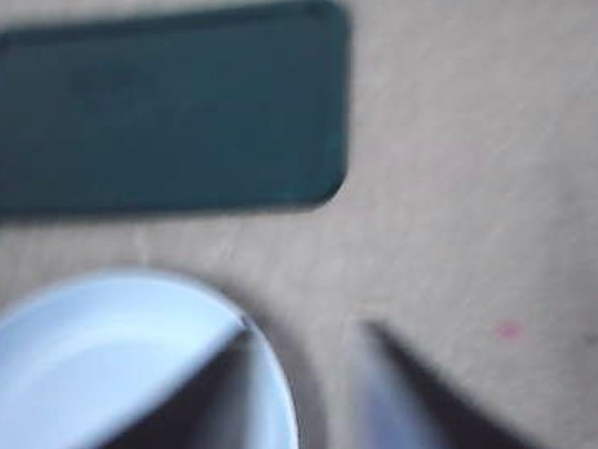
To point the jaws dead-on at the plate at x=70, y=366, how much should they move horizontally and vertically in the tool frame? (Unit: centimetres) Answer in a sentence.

To center the plate at x=70, y=366 on the tool axis, the gripper moves 13.0 cm to the left and 16.3 cm down.

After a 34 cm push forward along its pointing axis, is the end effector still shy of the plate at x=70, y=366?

No

